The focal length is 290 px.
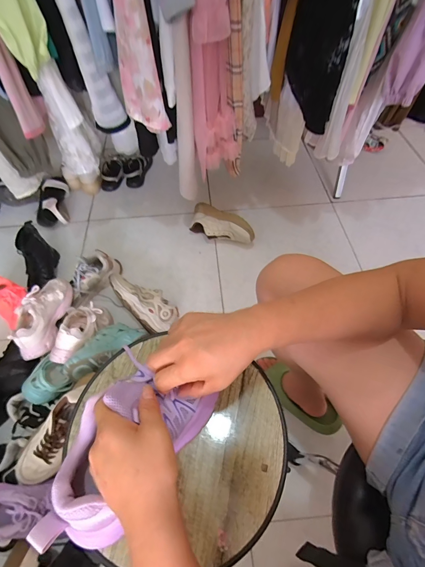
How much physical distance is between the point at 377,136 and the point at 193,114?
0.975m

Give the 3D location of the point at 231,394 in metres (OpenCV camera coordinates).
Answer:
(0.026, 0.152, 0.399)

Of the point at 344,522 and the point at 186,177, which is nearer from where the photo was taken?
the point at 344,522

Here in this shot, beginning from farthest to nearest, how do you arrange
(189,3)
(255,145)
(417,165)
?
1. (417,165)
2. (255,145)
3. (189,3)

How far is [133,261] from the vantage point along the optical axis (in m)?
1.051

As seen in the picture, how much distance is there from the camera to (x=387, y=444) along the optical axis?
0.380m

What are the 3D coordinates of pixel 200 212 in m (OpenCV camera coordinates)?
(-0.045, -0.260, 1.068)

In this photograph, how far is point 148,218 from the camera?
1.140 meters

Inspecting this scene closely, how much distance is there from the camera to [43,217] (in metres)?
1.073

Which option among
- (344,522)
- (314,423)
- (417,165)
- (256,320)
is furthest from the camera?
(417,165)

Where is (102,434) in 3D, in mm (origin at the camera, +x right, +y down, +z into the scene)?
(-99, 137, 264)

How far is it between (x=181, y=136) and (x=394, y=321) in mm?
710

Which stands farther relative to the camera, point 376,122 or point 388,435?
point 376,122

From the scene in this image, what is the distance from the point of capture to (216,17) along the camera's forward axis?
58.0cm

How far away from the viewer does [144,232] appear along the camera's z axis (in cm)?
109.2

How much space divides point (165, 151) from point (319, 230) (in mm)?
626

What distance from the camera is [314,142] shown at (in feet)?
2.949

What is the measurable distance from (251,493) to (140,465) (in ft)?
0.556

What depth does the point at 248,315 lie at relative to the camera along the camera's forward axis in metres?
0.324

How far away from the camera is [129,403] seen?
0.295 metres

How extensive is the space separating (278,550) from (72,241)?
1.092 metres

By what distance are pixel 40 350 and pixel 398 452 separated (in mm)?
779

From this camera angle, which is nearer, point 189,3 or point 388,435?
point 388,435
